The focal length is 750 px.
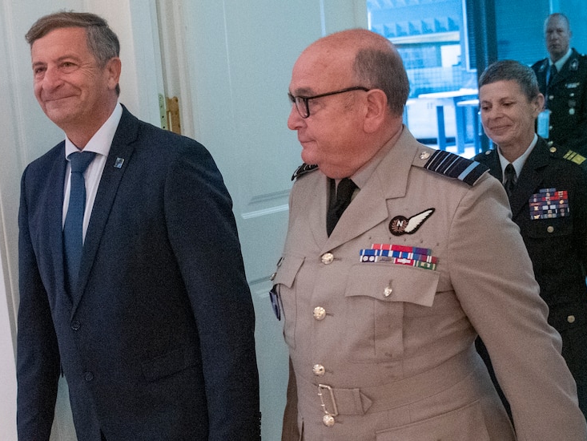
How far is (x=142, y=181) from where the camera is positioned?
1.66 metres

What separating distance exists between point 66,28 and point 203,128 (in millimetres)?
636

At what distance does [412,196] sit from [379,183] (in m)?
0.07

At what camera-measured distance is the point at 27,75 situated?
1967 mm

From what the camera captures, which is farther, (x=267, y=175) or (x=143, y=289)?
(x=267, y=175)

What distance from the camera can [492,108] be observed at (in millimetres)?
2473

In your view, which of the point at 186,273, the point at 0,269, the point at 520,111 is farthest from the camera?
the point at 520,111

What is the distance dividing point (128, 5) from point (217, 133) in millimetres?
463

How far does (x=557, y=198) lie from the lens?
2.33 m

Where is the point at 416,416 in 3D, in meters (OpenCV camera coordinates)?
(0.23, 0.36, 1.39)

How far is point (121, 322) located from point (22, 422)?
1.46 feet

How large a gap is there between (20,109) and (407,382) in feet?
4.07

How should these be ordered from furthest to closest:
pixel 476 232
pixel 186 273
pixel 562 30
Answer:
pixel 562 30, pixel 186 273, pixel 476 232

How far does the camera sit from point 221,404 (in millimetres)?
1596

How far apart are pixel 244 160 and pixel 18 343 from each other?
0.91 m

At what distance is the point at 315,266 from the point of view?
1.50 meters

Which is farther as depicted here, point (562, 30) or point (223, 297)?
point (562, 30)

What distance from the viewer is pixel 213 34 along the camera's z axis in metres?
2.30

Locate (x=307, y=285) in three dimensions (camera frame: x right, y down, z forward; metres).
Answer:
(0.03, 0.13, 1.49)

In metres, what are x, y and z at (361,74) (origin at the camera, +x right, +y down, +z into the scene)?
(0.13, -0.28, 1.42)

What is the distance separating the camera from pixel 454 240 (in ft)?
4.43

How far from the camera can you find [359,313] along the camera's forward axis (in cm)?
139

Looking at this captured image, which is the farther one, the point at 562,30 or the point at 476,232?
the point at 562,30
